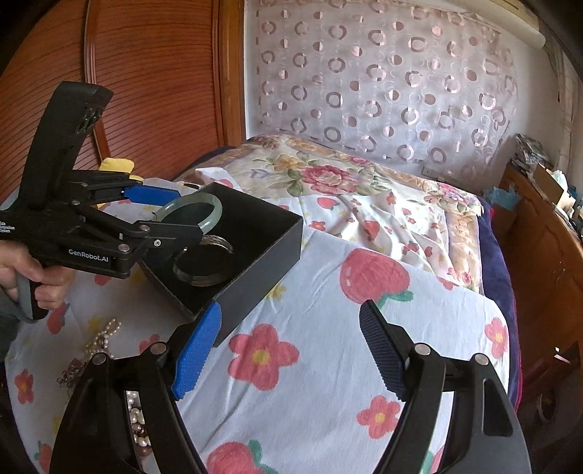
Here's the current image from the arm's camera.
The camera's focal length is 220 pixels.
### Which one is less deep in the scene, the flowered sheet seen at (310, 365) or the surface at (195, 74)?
the flowered sheet seen at (310, 365)

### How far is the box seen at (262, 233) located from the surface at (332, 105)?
1852 millimeters

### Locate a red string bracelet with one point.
can't see any red string bracelet

